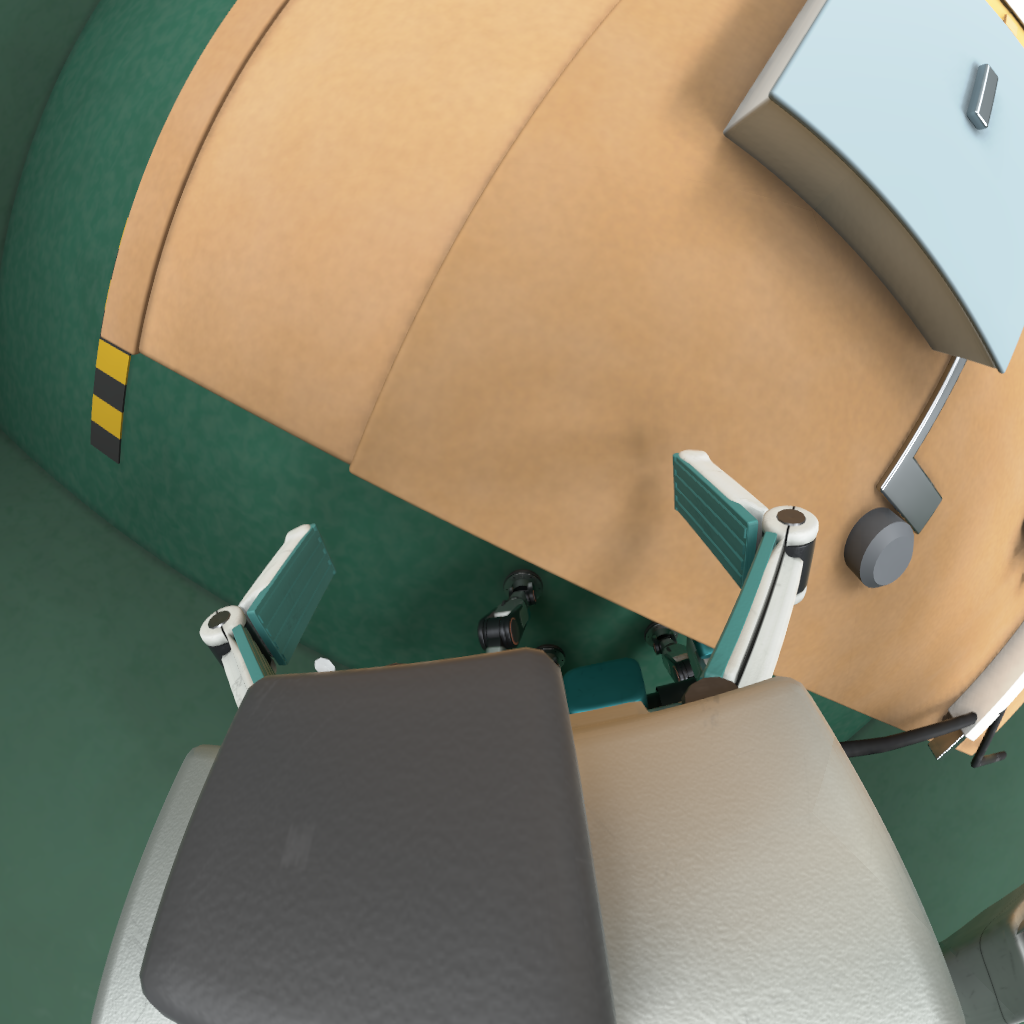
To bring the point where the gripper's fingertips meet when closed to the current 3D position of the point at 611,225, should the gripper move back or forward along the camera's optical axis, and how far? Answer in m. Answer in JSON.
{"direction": "back", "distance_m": 0.025}

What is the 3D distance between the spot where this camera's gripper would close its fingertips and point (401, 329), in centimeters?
8.9

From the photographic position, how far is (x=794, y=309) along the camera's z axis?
15.6 cm

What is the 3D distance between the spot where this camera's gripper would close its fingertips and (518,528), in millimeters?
39

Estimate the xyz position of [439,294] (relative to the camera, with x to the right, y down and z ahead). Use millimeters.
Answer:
(-29, -88, 164)

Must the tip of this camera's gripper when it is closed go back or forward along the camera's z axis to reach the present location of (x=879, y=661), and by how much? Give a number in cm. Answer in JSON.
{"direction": "forward", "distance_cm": 7.7}

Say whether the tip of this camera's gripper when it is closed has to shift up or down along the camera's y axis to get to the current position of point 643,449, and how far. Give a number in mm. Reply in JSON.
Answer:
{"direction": "up", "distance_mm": 29}

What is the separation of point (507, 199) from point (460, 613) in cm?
109.3

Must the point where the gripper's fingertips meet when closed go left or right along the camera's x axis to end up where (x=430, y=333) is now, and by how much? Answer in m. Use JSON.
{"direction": "left", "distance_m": 0.027}

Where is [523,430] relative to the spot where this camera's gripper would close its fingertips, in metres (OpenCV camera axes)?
(0.012, -0.036, 0.016)

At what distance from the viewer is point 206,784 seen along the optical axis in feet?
0.086

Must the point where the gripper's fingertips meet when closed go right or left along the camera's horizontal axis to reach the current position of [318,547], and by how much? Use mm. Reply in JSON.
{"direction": "left", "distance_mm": 71}

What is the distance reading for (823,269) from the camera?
14.5 cm

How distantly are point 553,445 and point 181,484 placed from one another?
1.272 metres

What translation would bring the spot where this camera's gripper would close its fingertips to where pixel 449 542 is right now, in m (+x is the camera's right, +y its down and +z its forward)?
(-0.143, 0.072, 0.887)

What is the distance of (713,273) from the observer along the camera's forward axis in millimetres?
153

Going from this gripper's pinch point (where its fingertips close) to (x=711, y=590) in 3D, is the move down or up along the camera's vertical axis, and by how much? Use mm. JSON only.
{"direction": "down", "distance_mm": 41}

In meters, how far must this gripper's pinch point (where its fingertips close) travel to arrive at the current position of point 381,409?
0.070

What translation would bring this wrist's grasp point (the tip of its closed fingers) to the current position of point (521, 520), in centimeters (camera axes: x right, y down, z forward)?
(1.2, 0.3, 3.5)

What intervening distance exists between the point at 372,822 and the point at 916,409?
28.3 cm
